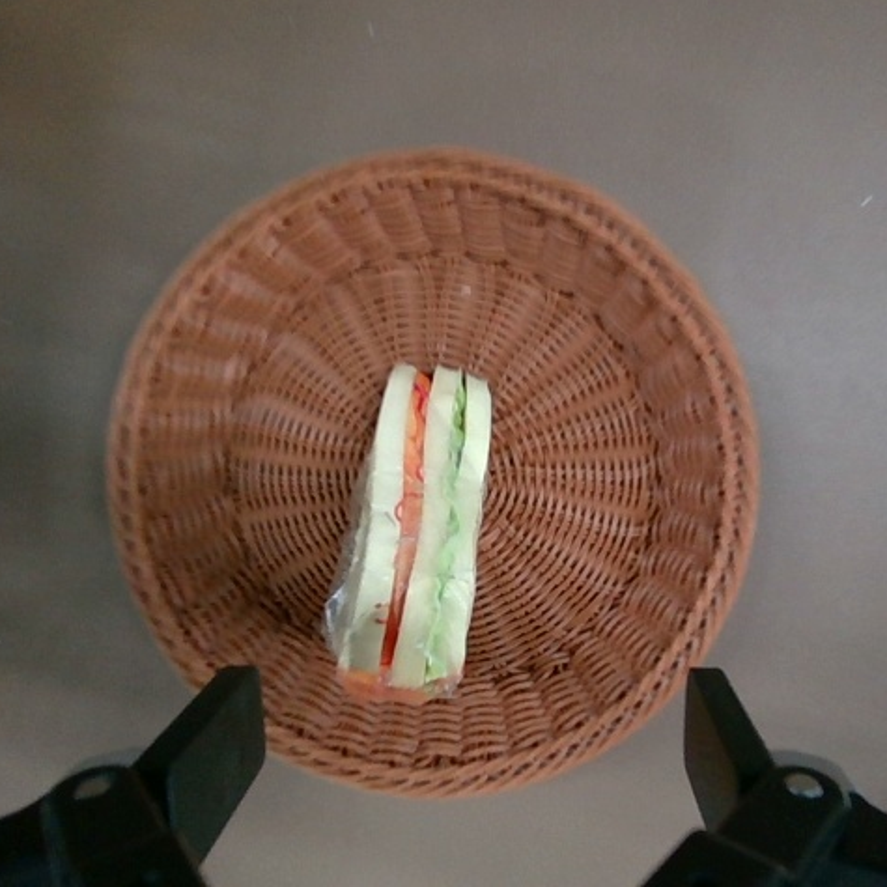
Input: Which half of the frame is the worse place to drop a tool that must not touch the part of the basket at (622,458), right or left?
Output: Right.
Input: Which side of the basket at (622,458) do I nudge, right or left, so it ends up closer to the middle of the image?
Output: Right.
